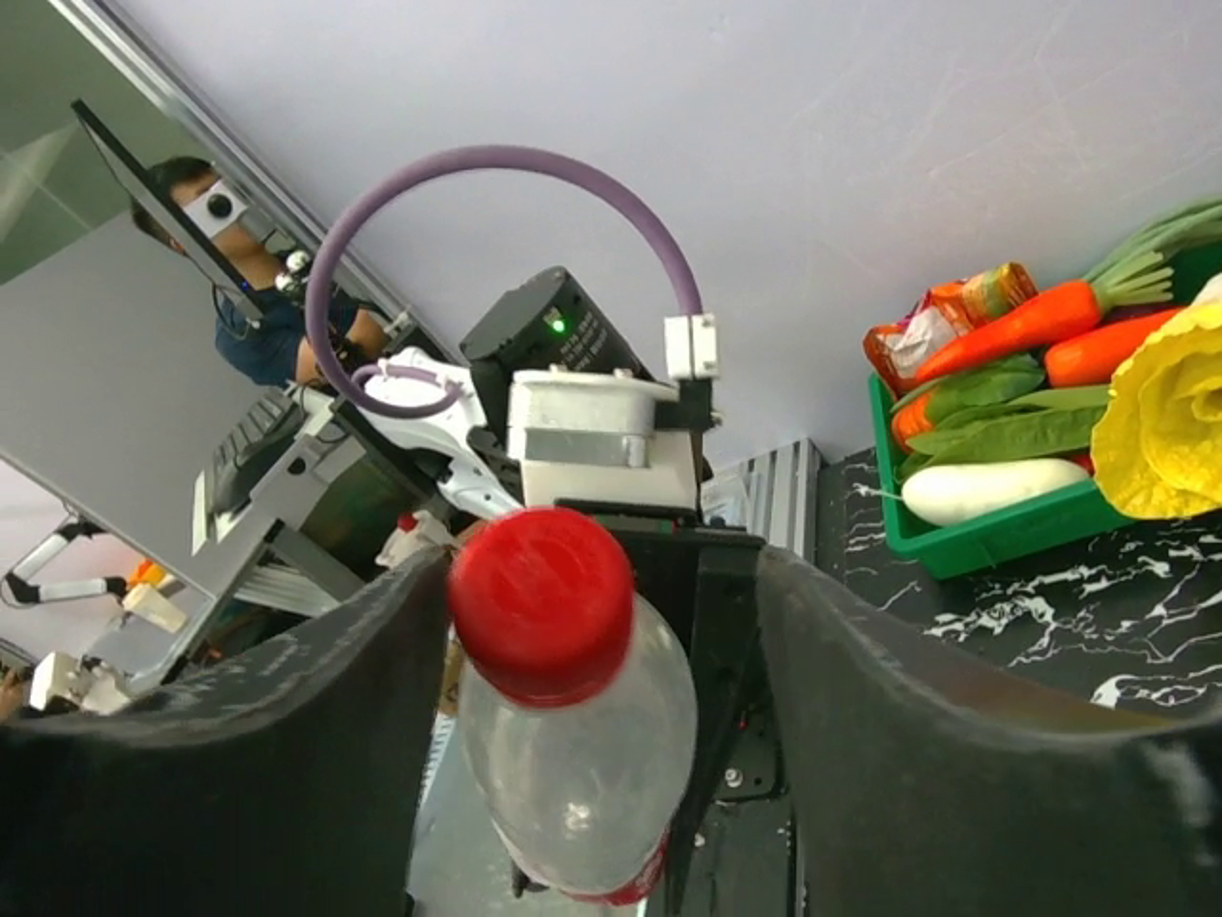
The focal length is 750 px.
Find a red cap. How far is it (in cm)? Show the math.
Location: (541, 583)
Opposite edges: (541, 509), (541, 705)
Apparent size = 705 − 509 = 196 px
Actual size ≈ 3.3 cm
Depth = focal length × actual size ÷ apparent size = 750 × 3.3 ÷ 196 = 12.6 cm
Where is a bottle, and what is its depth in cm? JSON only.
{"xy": [579, 696], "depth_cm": 13.0}
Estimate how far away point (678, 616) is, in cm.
26.3
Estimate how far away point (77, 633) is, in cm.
260.5
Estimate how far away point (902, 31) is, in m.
0.565
